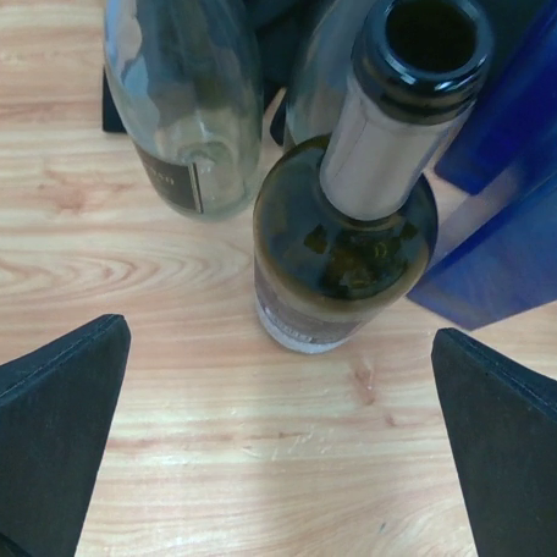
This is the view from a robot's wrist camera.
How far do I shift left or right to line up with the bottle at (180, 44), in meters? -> left by 0.046 m
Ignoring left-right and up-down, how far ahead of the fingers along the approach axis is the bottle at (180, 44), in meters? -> 0.139 m
